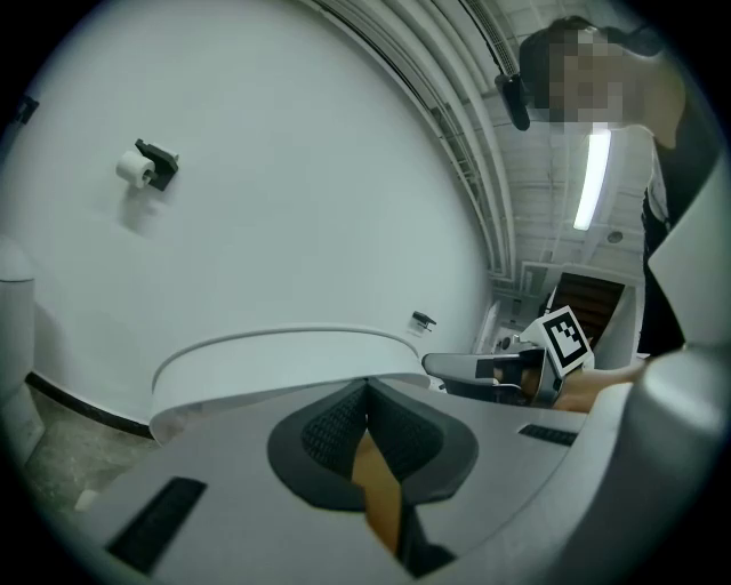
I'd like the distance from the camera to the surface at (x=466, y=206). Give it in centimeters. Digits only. 173.2
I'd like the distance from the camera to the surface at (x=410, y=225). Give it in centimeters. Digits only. 111.5
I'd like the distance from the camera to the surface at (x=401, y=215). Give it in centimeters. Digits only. 104.4
